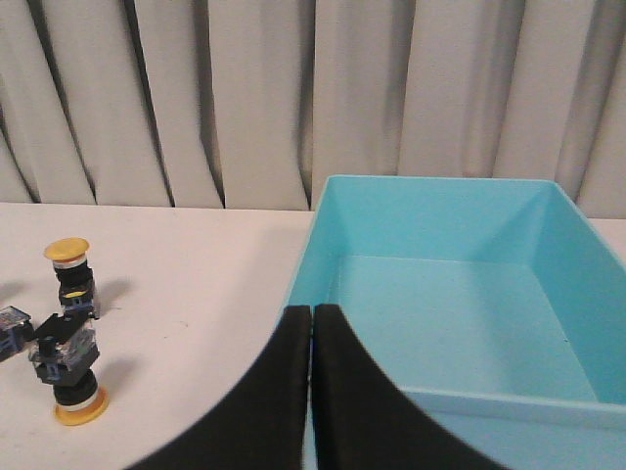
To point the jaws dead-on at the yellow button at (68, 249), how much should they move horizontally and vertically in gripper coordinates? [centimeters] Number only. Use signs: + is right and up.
[-22.3, -10.5]
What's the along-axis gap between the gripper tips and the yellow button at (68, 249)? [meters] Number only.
0.311
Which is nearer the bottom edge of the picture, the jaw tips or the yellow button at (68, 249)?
the jaw tips
